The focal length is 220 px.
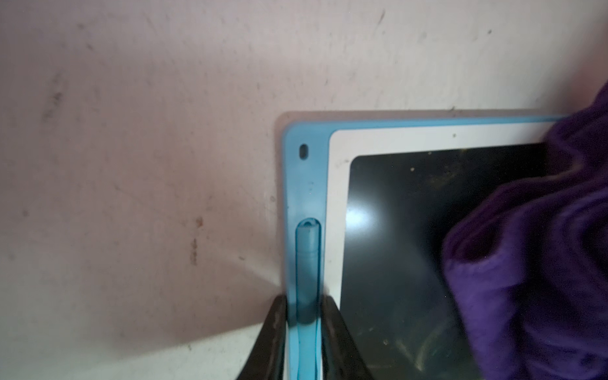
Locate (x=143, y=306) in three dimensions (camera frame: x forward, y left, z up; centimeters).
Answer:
(7.8, 5.8, -3.9)

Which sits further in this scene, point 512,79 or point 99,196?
point 512,79

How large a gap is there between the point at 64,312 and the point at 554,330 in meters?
0.172

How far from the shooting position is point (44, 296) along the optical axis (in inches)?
2.68

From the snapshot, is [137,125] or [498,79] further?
[498,79]

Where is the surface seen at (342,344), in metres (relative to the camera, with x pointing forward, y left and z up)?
(0.067, -0.012, -0.044)

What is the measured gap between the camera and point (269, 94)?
67mm

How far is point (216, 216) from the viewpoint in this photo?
0.075m

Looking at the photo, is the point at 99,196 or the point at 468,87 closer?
the point at 99,196

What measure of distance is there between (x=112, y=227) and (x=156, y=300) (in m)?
0.030

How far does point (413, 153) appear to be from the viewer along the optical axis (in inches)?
3.25

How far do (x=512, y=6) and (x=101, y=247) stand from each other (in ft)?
0.523

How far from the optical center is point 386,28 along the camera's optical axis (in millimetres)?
69

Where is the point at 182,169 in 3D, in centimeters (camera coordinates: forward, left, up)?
(6.7, 3.8, 0.6)

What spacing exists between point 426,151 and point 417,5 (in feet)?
0.147

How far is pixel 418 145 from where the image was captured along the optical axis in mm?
82

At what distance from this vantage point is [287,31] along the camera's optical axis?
0.062 m

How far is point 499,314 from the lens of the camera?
9.8 cm

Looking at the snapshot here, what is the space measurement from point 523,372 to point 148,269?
0.170 m

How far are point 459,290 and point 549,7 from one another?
0.360 feet

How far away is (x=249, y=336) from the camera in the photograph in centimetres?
9.6
